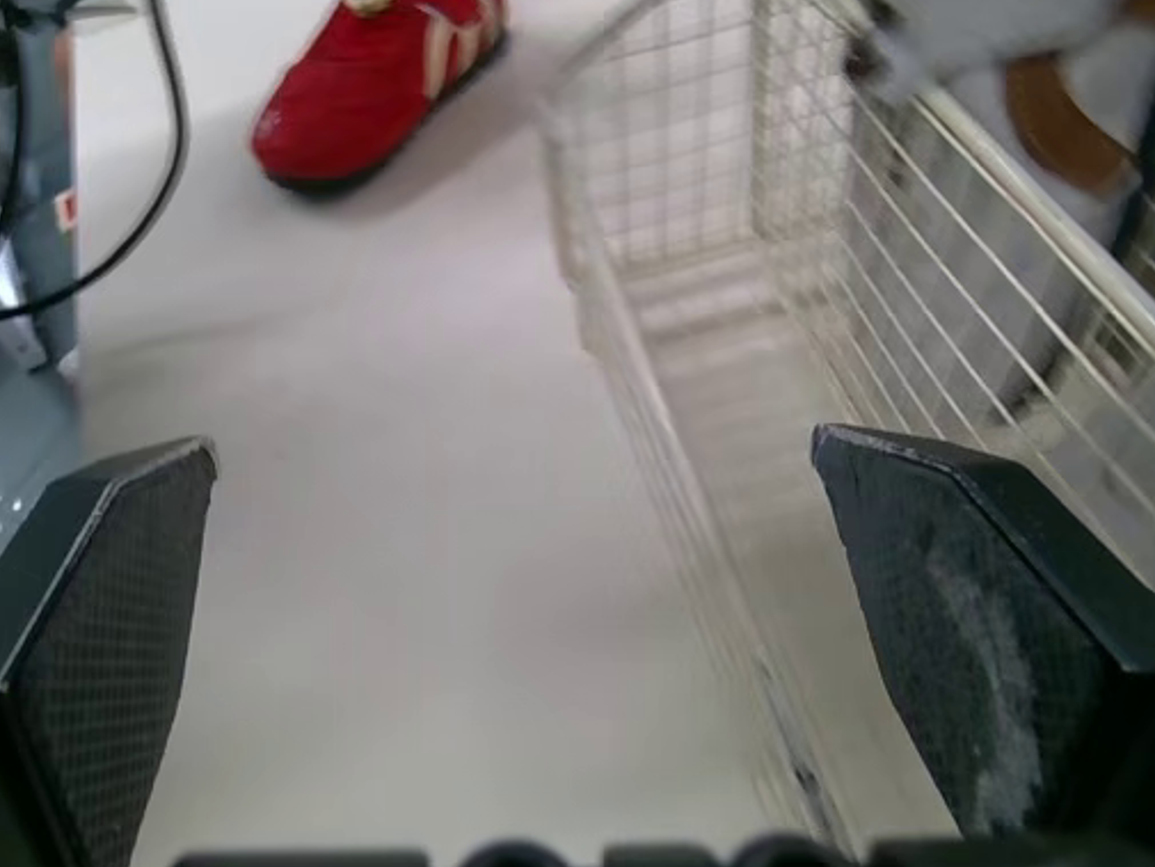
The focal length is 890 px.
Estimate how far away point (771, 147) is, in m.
0.29
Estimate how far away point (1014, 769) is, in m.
0.07
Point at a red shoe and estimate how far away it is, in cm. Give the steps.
Pixel: (387, 40)
Opposite edges: (331, 9), (432, 109)
Span in pixels = √((432 − 331)² + (109 − 9)²) = 142 px
Physical span ≈ 7.1 cm
Depth = focal length × physical span ÷ span in pixels = 890 × 7.1 ÷ 142 = 44.5 cm
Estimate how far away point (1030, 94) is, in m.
0.17
